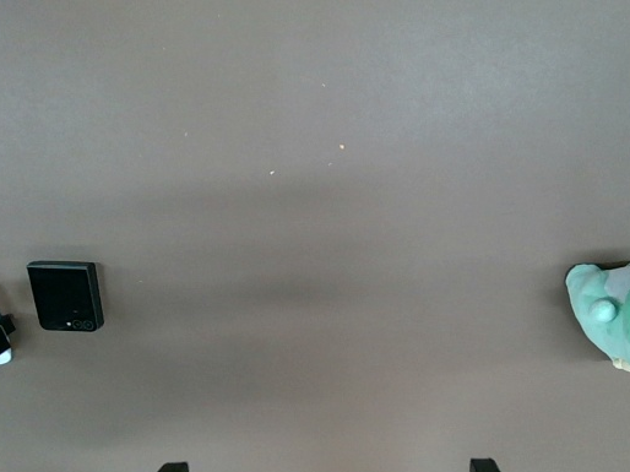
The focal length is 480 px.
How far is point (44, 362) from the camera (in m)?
0.600
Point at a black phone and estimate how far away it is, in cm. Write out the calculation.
Location: (66, 293)
Opposite edges: (60, 261), (71, 330)
Size in the image = sqrt((71 - 60)^2 + (330 - 261)^2) = 70 px
Real size: about 8.5 cm
Distance = focal length * real size / size in the image = 480 * 8.5 / 70 = 58.3 cm
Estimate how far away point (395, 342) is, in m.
0.574
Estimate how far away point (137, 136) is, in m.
0.502
